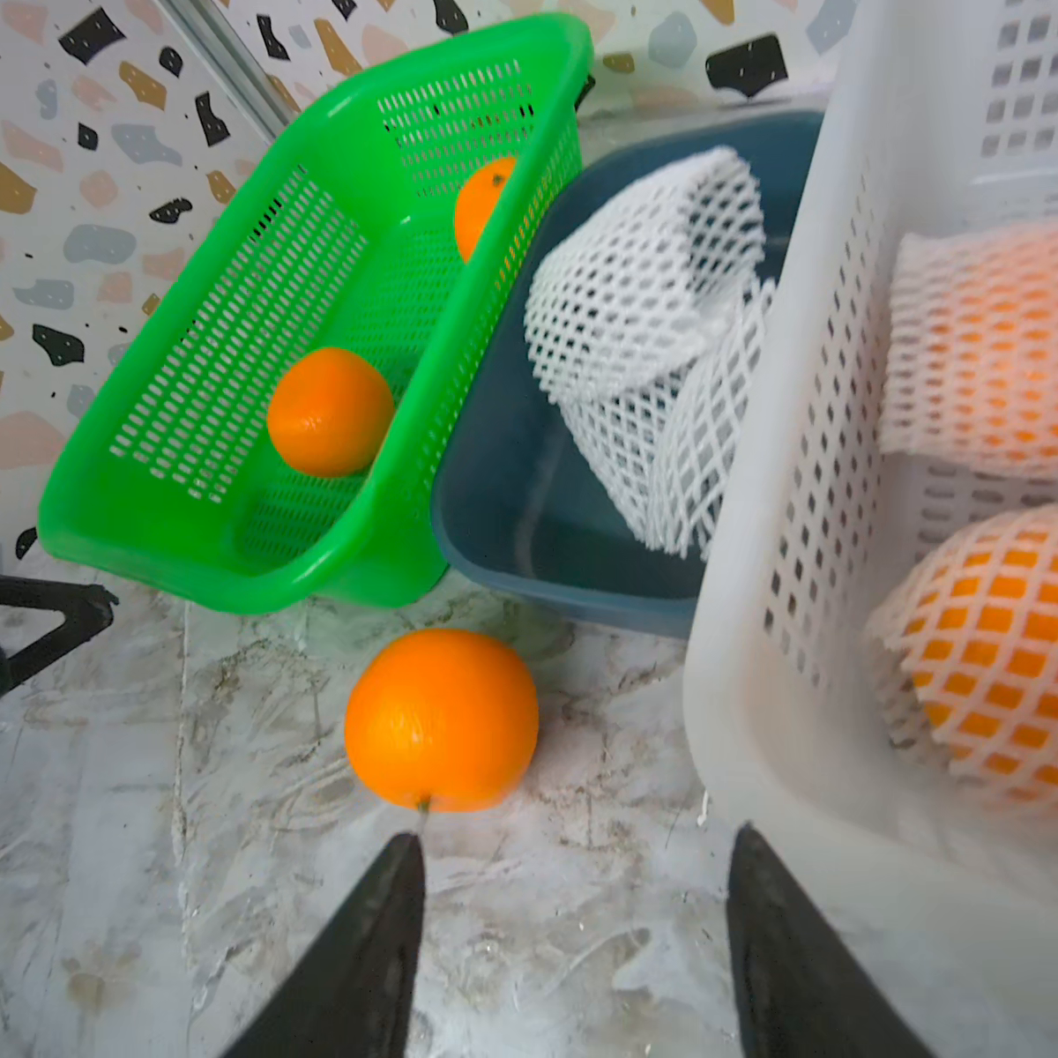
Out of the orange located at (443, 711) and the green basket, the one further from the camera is the green basket.
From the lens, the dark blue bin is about 31 cm away.
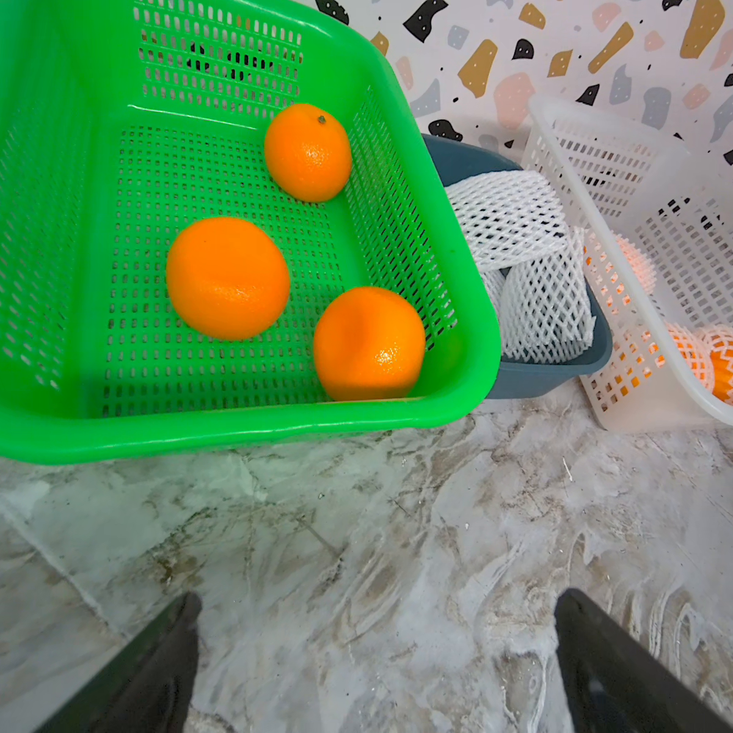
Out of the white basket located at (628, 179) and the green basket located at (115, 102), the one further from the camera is the white basket.
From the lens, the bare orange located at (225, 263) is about 24 cm away.
